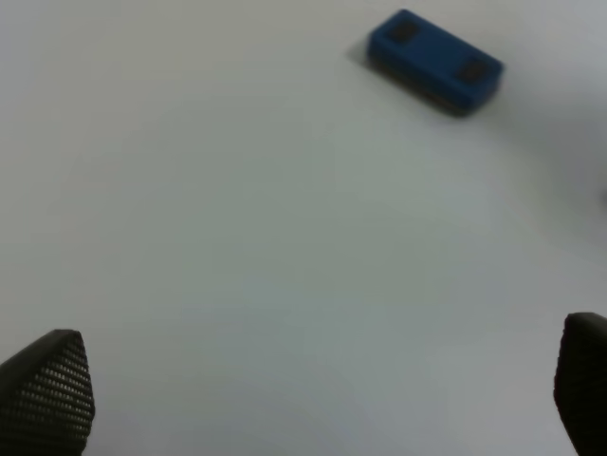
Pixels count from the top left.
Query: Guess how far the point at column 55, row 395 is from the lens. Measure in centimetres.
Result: 10.5
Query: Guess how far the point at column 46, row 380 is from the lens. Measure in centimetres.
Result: 10.2
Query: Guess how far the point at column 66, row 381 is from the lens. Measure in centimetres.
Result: 10.9
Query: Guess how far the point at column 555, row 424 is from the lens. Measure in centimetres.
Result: 23.5
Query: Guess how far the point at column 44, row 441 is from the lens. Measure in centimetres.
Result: 10.1
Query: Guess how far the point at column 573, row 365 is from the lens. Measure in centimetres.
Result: 11.4
